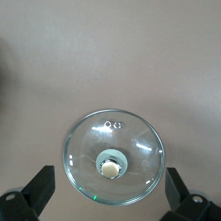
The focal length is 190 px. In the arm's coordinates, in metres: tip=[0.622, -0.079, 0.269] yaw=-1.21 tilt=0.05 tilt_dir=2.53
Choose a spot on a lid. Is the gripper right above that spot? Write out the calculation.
Lid: at (135, 138)
Going straight down, the gripper lands at: (122, 119)
Offset right in the picture ≈ 0.031 m
Offset up in the picture ≈ -0.046 m
Picture right, in the arm's axes = (cos(yaw), sin(yaw)) = (cos(-1.21), sin(-1.21)) = (0.353, -0.936)
Picture up, in the arm's axes = (-sin(yaw), cos(yaw)) = (0.936, 0.353)
Move = offset right · picture right + offset up · picture up = 0.031 · (0.353, -0.936) + (-0.046) · (0.936, 0.353) = (-0.032, -0.045) m
New position = tip + move = (0.622, -0.079) + (-0.032, -0.045) = (0.590, -0.124) m
Length of the move = √((-0.032)² + (-0.045)²) = 0.055 m
Lined up (within 0.02 m)? 0.055 ≥ 0.02, so no
